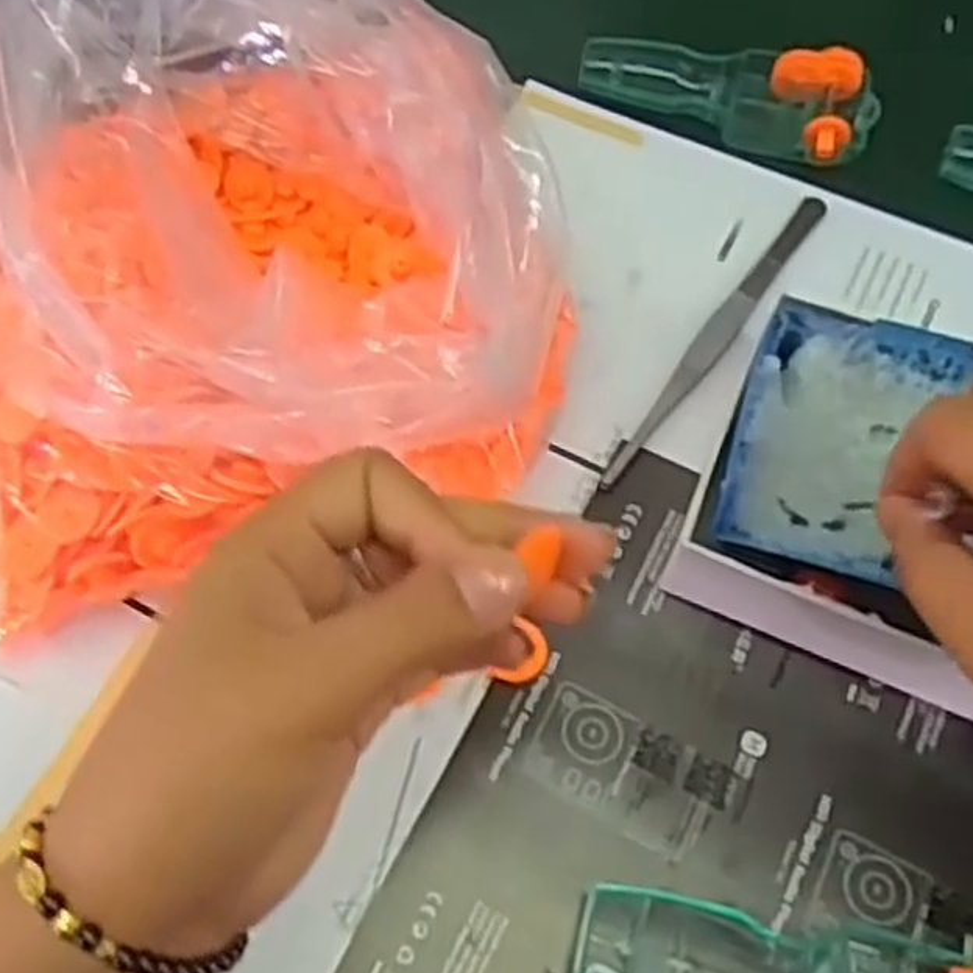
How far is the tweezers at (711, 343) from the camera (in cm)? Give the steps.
Opposite edges: (824, 202), (598, 484)
Real size across the line of sight ≈ 13.5 cm
Size in the image = √((824 - 598)² + (484 - 202)²) = 361 px
Focal length ≈ 1080 px
Depth = focal length × real size / size in the image = 1080 × 13.5 / 361 = 40.4 cm
